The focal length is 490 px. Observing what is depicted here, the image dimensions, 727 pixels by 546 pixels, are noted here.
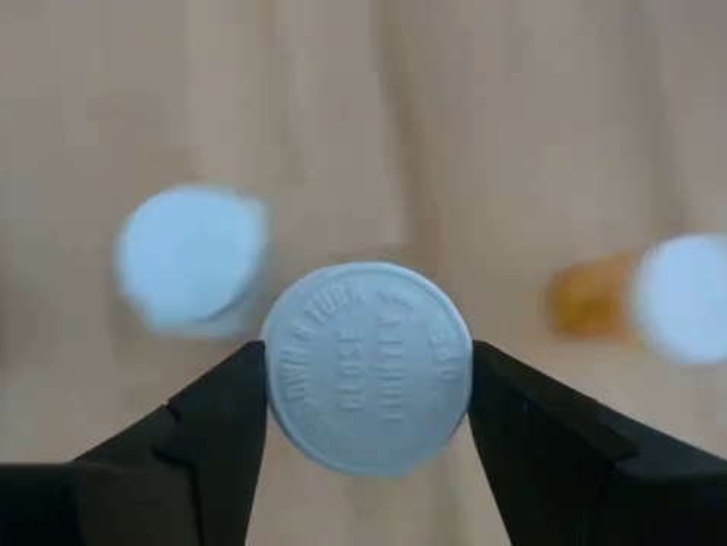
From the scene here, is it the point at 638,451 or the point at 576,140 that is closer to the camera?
the point at 638,451

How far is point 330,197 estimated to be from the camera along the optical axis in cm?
22.8

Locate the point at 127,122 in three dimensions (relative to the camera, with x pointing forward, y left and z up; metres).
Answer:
(0.219, 0.109, 0.070)

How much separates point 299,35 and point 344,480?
20.7cm

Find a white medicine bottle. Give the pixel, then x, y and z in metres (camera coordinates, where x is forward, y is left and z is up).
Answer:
(365, 369), at (0.094, 0.000, -0.018)

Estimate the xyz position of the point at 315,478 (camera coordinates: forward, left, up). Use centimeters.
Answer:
(21.4, 2.1, -9.0)

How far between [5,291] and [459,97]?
0.23 meters

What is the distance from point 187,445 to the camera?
60 millimetres

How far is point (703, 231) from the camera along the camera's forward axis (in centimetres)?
25.1

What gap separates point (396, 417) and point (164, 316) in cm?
7.4

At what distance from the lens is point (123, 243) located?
13.3 cm

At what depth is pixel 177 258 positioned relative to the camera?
0.13 meters

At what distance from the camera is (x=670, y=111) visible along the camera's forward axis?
0.26 meters

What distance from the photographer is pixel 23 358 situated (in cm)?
20.2

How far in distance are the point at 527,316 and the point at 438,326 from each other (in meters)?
0.15

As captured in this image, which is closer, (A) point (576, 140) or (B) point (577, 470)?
(B) point (577, 470)

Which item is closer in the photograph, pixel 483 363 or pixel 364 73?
pixel 483 363

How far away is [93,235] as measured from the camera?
21.2 cm
